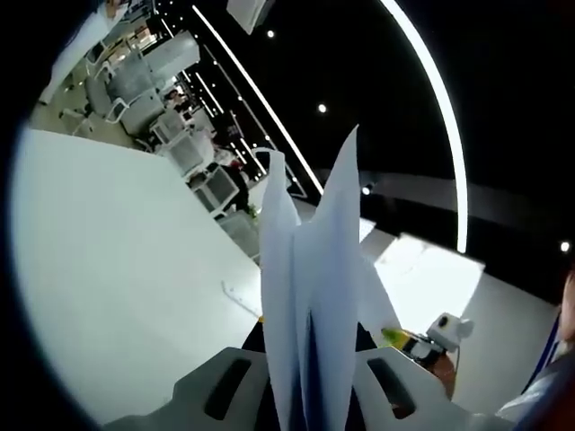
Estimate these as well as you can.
In the comparison between the spot at (435, 92) and the spot at (448, 161), the closer to the camera is the spot at (435, 92).
Measured from the camera, the spot at (377, 236) is 346cm away.
The distance between the lens and the spot at (462, 261) is 203cm.
